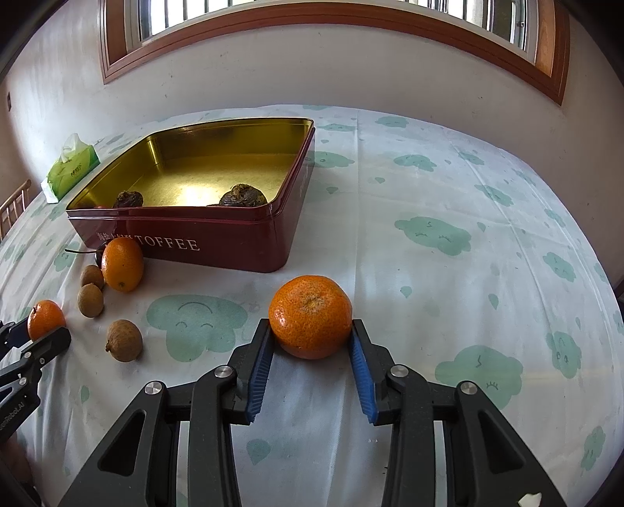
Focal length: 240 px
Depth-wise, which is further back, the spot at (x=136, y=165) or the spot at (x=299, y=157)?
the spot at (x=136, y=165)
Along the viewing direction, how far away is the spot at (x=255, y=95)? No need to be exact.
~525 millimeters
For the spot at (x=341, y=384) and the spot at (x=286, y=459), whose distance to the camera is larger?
the spot at (x=341, y=384)
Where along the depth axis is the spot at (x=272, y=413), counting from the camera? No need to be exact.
~101 millimeters
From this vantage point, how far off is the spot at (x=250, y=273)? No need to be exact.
~156 millimeters
